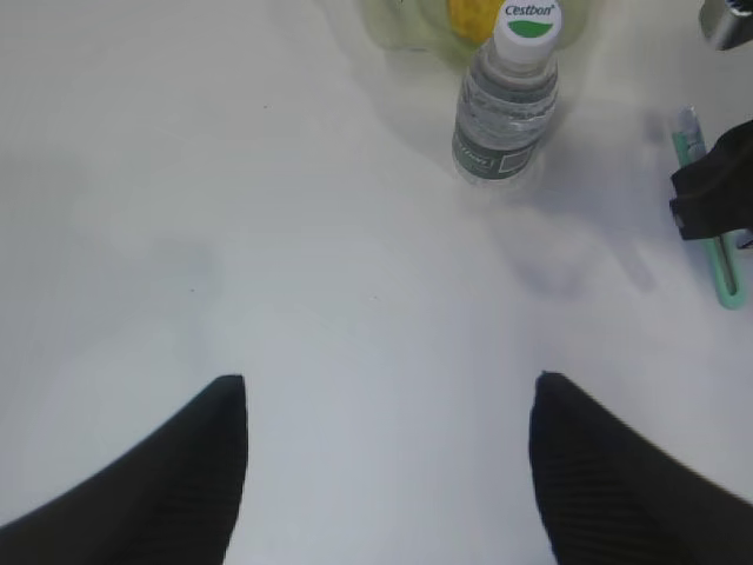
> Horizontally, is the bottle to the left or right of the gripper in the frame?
right
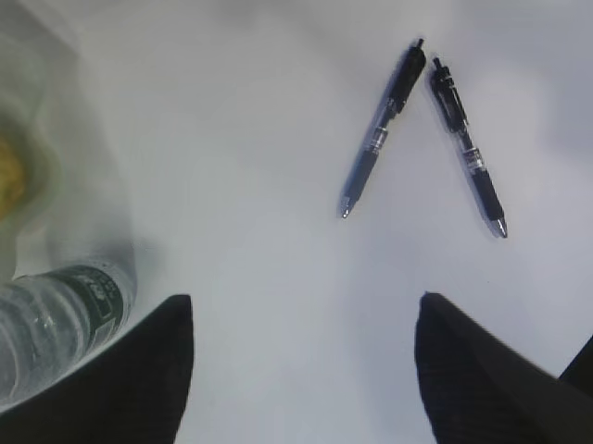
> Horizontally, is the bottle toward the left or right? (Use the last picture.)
left
